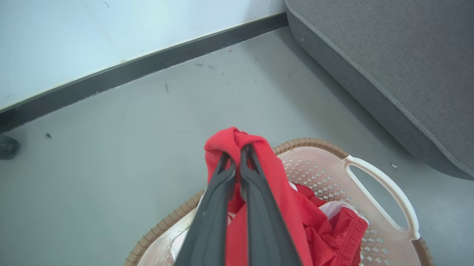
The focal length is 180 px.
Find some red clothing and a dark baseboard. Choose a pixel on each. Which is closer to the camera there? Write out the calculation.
Red clothing: pixel (326, 239), depth ~ 23.0 cm
Dark baseboard: pixel (129, 71), depth ~ 40.3 cm
Compare the depths: 23.0 < 40.3
Closer: red clothing
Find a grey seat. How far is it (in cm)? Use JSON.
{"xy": [392, 46], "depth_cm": 27.9}
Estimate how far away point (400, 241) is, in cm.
20.8
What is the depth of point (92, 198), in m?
0.317
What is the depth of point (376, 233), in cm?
23.4
